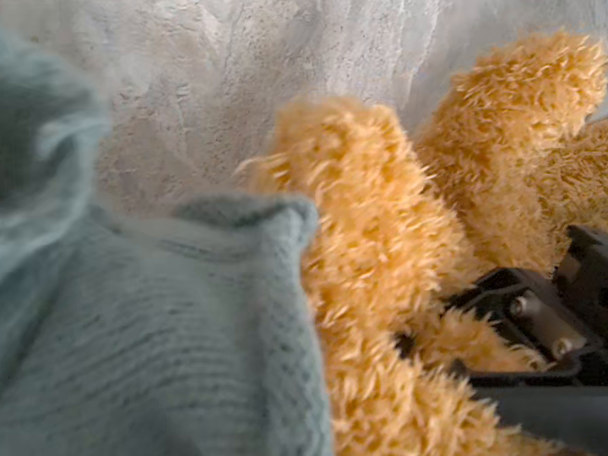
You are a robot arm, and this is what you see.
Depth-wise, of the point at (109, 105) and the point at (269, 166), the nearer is the point at (269, 166).
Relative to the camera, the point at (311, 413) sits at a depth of eighty millimetres.
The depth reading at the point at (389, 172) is one hundred fifty millimetres.
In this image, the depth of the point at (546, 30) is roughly four hundred sixty millimetres.
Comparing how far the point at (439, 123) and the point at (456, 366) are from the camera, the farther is the point at (439, 123).
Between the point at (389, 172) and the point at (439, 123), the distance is ninety millimetres.
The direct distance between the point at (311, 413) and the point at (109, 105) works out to one hundred sixty-one millimetres.
